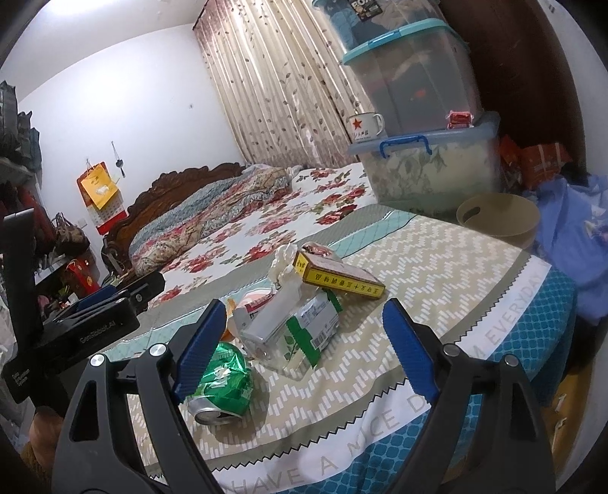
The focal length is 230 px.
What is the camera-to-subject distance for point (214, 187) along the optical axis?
213.5 centimetres

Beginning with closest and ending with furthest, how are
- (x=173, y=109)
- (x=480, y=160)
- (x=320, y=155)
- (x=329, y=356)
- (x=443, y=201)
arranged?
(x=329, y=356) → (x=480, y=160) → (x=443, y=201) → (x=320, y=155) → (x=173, y=109)

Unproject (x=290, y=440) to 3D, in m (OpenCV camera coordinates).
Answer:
(-0.013, 0.192, 0.170)

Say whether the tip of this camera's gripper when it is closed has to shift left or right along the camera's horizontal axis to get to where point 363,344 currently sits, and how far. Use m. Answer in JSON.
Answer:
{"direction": "right", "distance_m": 0.070}

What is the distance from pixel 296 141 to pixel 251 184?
51.1 cm

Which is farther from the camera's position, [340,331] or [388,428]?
[340,331]

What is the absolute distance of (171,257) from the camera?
1.33m

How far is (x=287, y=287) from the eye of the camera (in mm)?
328

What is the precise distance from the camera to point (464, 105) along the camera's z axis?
16.69 inches

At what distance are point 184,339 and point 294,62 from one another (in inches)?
71.55

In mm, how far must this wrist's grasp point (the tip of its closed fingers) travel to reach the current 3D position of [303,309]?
141

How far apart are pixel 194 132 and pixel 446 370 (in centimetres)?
279.1

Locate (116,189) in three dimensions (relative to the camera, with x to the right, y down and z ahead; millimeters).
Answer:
(-1852, -543, 1730)

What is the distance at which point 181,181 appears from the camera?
2.15 meters

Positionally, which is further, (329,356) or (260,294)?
(260,294)

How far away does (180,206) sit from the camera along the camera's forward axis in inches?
79.91

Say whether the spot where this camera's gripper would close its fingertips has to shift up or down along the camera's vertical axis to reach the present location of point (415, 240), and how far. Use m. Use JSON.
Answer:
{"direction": "up", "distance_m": 0.043}

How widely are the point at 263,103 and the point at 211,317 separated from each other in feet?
7.01

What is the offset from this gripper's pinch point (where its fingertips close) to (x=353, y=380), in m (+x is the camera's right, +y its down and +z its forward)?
(0.052, 0.109, 0.087)

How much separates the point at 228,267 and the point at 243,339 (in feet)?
2.08

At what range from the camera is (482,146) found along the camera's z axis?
406mm

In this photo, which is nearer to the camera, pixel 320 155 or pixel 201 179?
pixel 320 155

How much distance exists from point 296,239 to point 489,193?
0.65m

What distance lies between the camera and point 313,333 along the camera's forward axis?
0.26 meters

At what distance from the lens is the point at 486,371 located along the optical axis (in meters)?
0.06

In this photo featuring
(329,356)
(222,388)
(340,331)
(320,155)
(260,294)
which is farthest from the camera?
(320,155)

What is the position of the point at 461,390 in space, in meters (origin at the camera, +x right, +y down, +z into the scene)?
(0.053, 0.049, 0.054)
